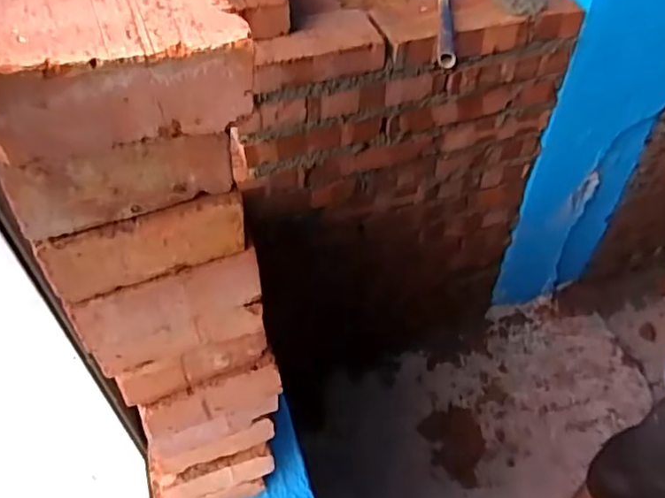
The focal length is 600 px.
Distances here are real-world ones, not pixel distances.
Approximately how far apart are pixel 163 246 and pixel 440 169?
2.636ft

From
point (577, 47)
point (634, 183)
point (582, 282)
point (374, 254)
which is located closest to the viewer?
point (577, 47)

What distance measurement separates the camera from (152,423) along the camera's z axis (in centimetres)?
44.6

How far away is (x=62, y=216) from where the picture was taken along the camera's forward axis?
0.283 m

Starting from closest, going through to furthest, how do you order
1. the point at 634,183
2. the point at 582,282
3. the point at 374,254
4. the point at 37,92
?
the point at 37,92, the point at 374,254, the point at 634,183, the point at 582,282

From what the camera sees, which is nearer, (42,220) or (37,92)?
(37,92)

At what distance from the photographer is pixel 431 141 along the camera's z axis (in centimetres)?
99.8

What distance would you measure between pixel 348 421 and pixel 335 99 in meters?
0.749

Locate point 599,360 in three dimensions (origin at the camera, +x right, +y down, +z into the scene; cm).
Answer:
(64.6, 27.0, 145.8)

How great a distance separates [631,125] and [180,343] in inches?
41.45

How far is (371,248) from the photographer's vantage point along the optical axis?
1156 mm

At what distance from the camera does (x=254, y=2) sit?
79.9 centimetres

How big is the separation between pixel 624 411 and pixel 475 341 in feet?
1.192

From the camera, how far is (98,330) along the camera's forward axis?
341 millimetres

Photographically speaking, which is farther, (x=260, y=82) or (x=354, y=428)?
(x=354, y=428)

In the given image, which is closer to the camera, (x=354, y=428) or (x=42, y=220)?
(x=42, y=220)

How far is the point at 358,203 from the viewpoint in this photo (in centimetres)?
106.2

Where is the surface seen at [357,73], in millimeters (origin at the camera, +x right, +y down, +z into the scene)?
(35, -247, 841)

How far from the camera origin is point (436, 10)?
904 millimetres

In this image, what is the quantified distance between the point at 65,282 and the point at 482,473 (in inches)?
45.96

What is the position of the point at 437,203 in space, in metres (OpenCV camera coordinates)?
(0.199, -0.087, 1.133)

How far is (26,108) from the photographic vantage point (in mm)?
232

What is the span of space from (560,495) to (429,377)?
36.0 cm
